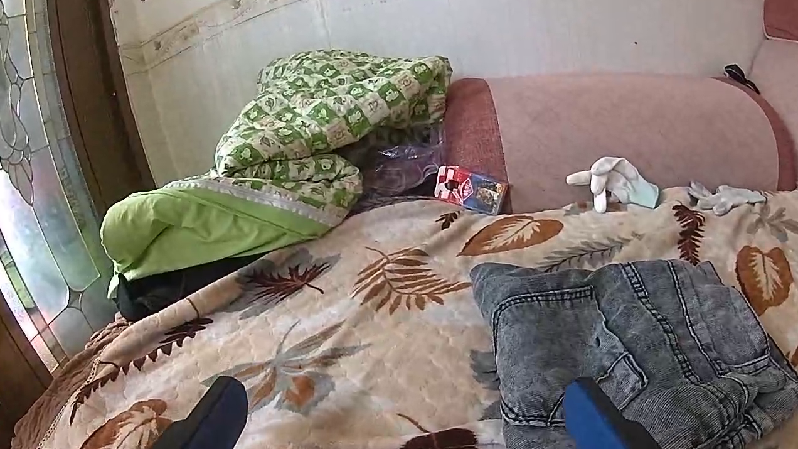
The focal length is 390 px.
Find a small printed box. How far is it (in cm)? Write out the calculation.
Pixel: (458, 185)
Endpoints: (436, 179), (503, 201)
Size in the image = √((503 − 436)² + (201 − 179)²) = 71 px
Actual size ≈ 11.9 cm
Distance = focal length × actual size ÷ size in the image = 390 × 11.9 ÷ 71 = 65.4 cm
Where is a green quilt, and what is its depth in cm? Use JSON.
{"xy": [276, 185], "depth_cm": 53.8}
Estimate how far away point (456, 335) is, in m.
0.36
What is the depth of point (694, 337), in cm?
22.9
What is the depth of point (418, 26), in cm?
75.7
